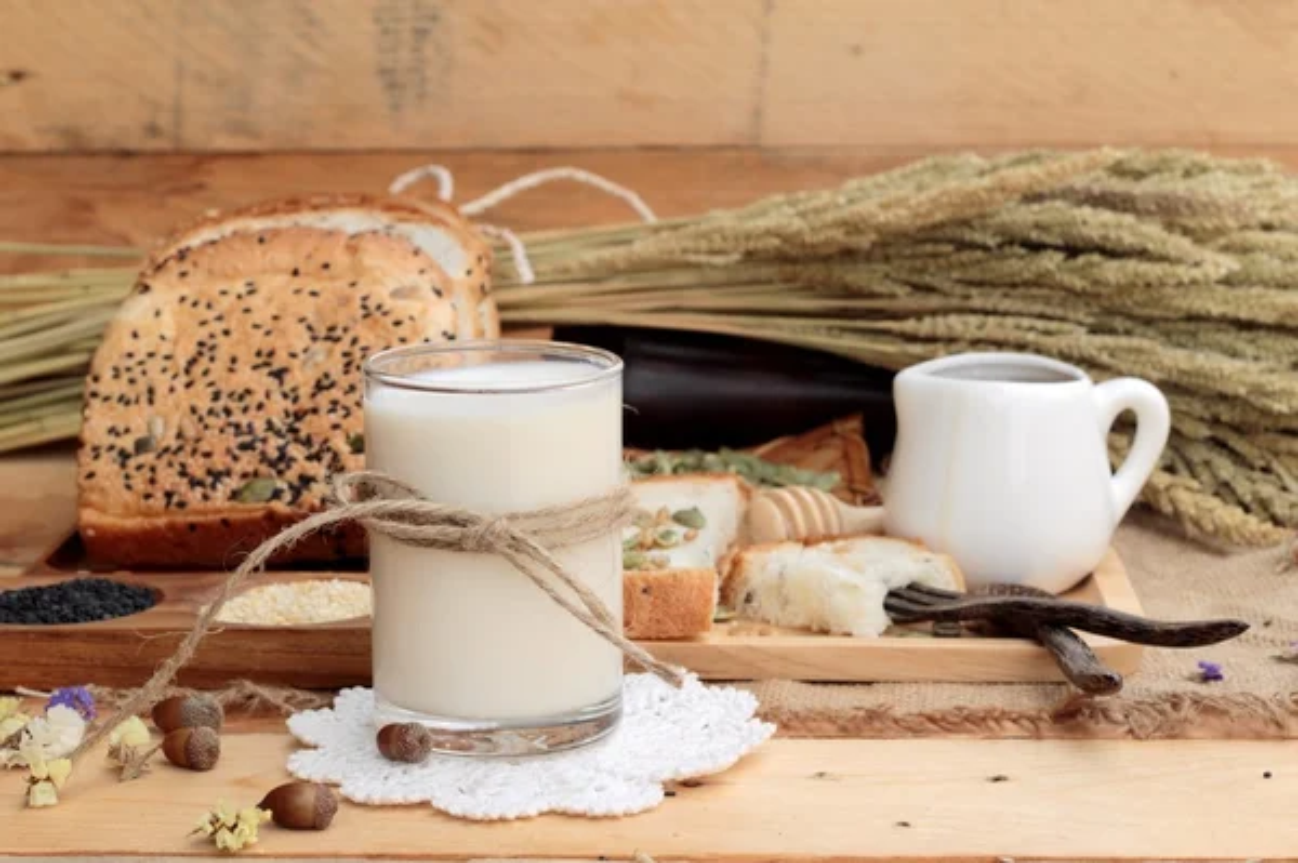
What's the real length of the white lace doily at column 539, row 779, longest dimension?
[1] 11.1 centimetres
[2] 19.4 centimetres
[3] 34.1 centimetres
[4] 59.8 centimetres
[1]
Measured side to side, is the glass of milk at column 479, row 600 larger than 13 centimetres?
[1] No
[2] Yes
[1]
For my lab report, what is the width of the loaf of bread at column 260, row 373?
[1] 7.1 centimetres
[2] 10.6 centimetres
[3] 15.8 centimetres
[2]
From end to end, how long is the glass of milk at column 479, row 600?
[1] 5.2 centimetres
[2] 3.0 centimetres
[3] 9.2 centimetres
[3]
Which is more close to camera, the glass of milk at column 479, row 600 or the loaf of bread at column 260, row 373?
[1] the loaf of bread
[2] the glass of milk
[2]
